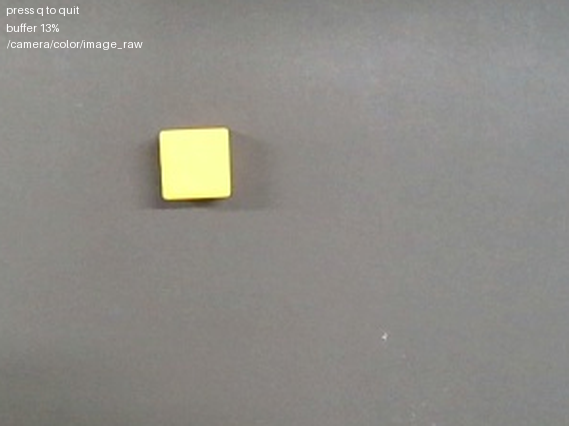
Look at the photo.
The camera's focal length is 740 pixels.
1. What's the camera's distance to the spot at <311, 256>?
Depth: 60.2cm.
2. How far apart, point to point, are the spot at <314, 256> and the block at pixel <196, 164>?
My estimate is 13.0cm.
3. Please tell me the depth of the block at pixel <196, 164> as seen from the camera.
I'd estimate 53.7cm.
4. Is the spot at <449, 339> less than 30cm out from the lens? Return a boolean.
false
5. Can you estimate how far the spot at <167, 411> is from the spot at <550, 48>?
Best guess: 42.0cm.
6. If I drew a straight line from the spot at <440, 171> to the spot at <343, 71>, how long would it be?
The distance is about 11.1cm.
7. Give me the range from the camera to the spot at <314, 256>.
The spot at <314, 256> sits about 60.2cm away.
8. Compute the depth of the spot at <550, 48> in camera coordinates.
About 60.1cm from the camera.
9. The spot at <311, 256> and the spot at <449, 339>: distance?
Just about 13.4cm.
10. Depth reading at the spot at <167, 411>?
Estimated at 60.6cm.
